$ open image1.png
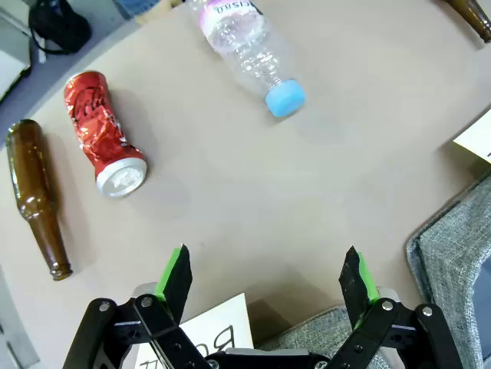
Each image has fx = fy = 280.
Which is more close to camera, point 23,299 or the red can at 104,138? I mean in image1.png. The red can at 104,138.
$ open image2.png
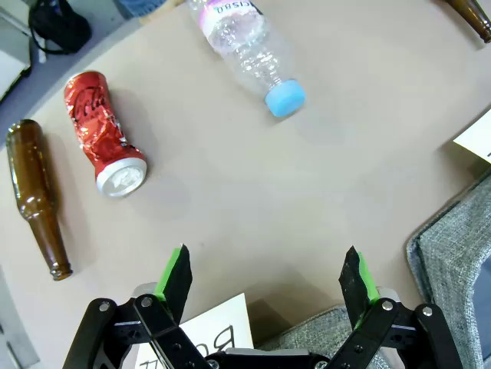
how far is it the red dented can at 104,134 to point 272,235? 18.1 centimeters
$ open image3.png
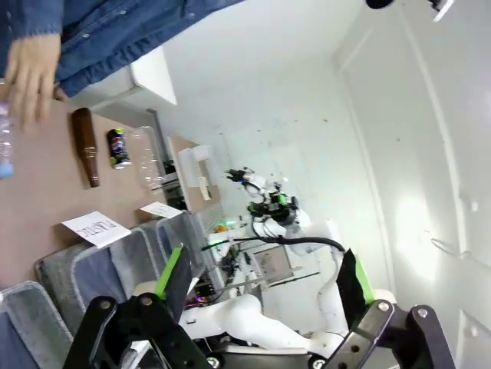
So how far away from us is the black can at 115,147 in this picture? The black can at 115,147 sits about 77.1 centimeters away.
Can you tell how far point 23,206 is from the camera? Estimated at 38.6 centimeters.
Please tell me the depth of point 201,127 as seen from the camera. Somewhere near 364.9 centimeters.
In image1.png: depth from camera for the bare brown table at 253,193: That's 23.9 centimeters.
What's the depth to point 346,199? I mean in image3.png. I'd say 356.9 centimeters.
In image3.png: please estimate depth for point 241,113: Maybe 360.5 centimeters.
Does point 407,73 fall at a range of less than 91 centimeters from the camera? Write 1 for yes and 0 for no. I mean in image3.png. 0
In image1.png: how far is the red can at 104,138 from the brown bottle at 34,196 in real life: roughly 11.0 centimeters
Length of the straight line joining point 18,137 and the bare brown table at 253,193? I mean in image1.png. The distance is about 27.9 centimeters.
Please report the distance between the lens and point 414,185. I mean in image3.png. Roughly 244.3 centimeters from the viewpoint.
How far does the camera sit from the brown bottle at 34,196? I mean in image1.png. The camera is 23.6 centimeters from the brown bottle at 34,196.
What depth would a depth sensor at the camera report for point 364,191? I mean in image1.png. The depth is 22.7 centimeters.
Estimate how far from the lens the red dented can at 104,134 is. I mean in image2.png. Its depth is about 23.1 centimeters.
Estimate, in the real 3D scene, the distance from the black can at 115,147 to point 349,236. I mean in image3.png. approx 338.8 centimeters
